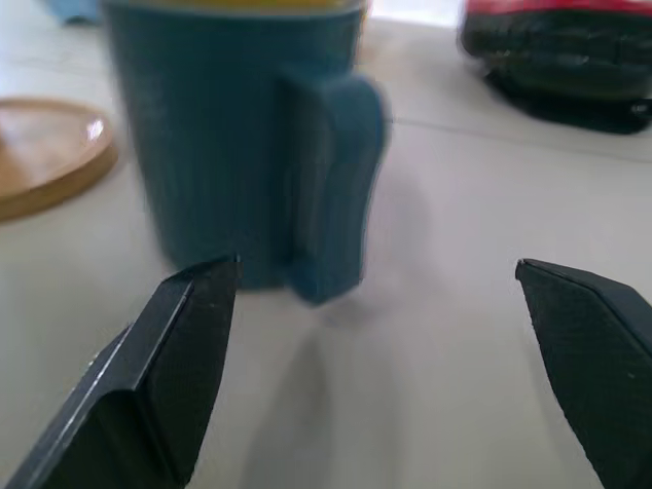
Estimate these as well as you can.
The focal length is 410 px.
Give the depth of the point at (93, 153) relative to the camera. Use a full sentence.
The point at (93, 153) lies at roughly 20.8 centimetres from the camera.

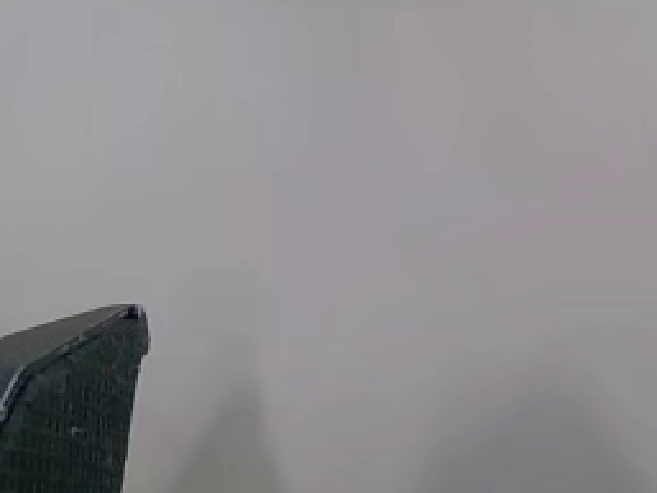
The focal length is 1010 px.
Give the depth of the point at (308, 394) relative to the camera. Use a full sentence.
The point at (308, 394) lies at roughly 13.3 centimetres from the camera.

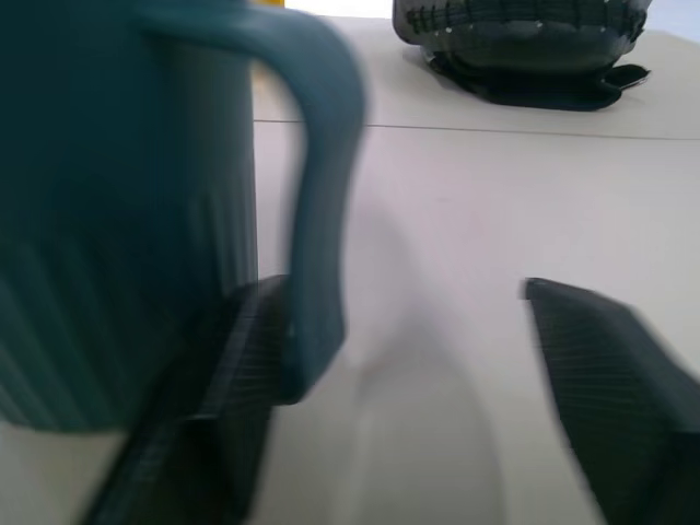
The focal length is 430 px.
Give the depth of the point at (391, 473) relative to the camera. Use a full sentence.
The point at (391, 473) lies at roughly 9.6 centimetres from the camera.

